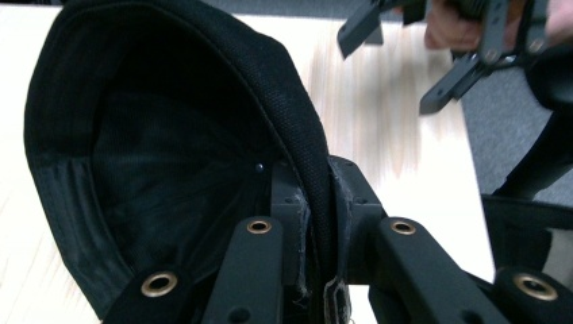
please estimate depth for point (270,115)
It's roughly 0.083 m from the lens.
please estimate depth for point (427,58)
It's roughly 0.321 m from the lens.
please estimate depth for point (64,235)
It's roughly 0.172 m from the lens.
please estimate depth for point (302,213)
It's roughly 0.080 m from the lens.
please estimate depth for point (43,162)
It's roughly 0.166 m from the lens.
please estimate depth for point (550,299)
It's roughly 0.052 m from the lens.
